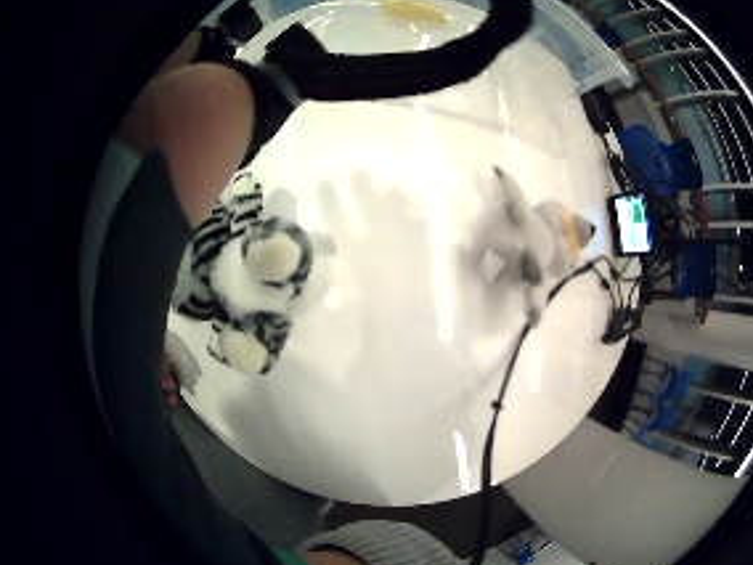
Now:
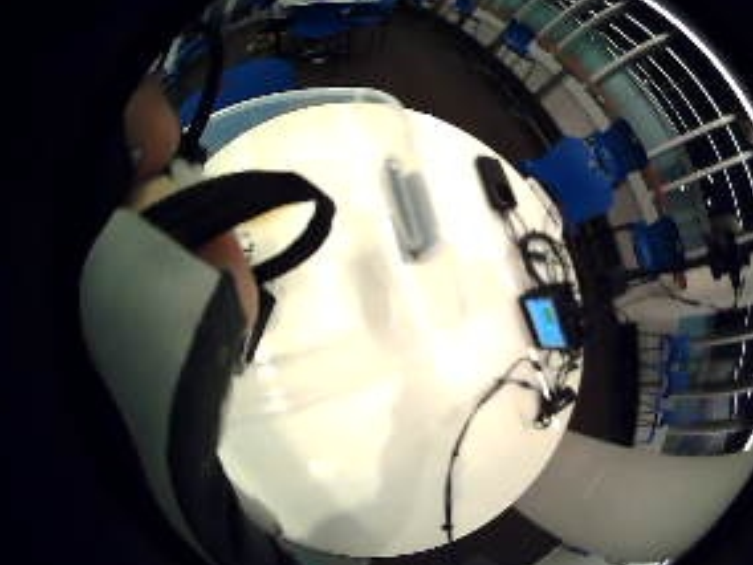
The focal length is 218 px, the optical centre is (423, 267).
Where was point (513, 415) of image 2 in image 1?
[594, 310]
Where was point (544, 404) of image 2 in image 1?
[612, 322]
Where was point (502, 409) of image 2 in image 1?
[589, 296]
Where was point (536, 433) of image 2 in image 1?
[604, 349]
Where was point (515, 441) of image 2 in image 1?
[588, 350]
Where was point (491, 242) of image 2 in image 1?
[591, 143]
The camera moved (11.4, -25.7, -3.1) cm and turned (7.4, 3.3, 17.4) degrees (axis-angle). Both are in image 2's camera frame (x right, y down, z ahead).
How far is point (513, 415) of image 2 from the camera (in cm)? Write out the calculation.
Same point in image 1: (594, 310)
Lens distortion: too large to triangulate
Depth by eye: about 32.8 cm
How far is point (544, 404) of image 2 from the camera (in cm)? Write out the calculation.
Same point in image 1: (612, 322)
Lens distortion: too large to triangulate
Depth by eye: about 35.7 cm
